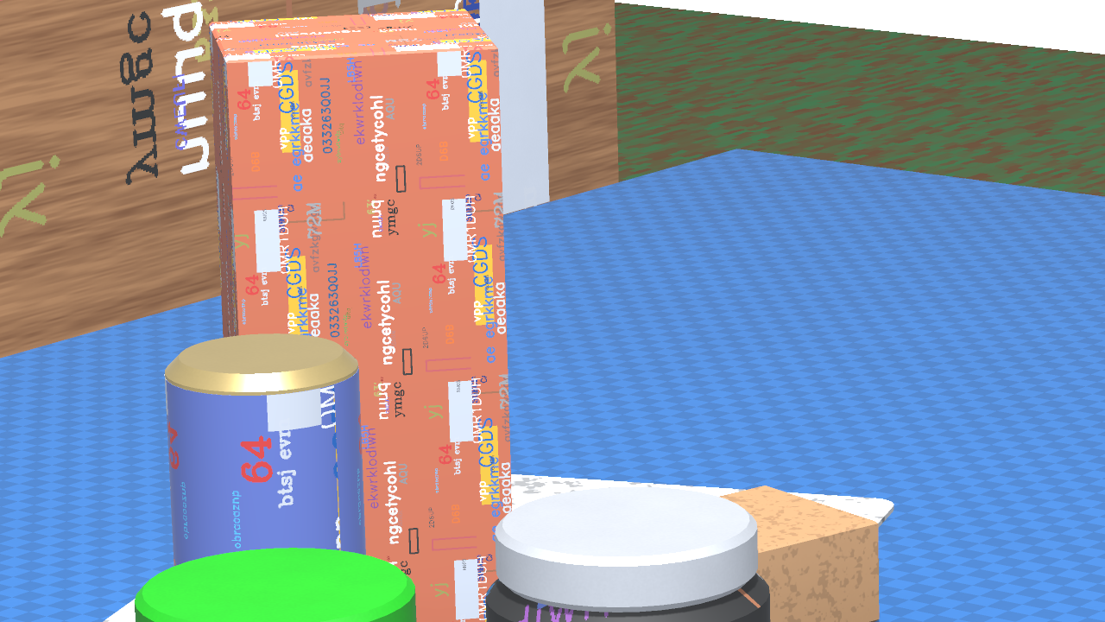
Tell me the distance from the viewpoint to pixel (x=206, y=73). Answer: 1.94 metres
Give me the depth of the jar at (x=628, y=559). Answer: 1.11 metres
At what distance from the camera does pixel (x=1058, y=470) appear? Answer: 1.54 metres
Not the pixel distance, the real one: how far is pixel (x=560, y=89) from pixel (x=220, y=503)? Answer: 0.99 metres
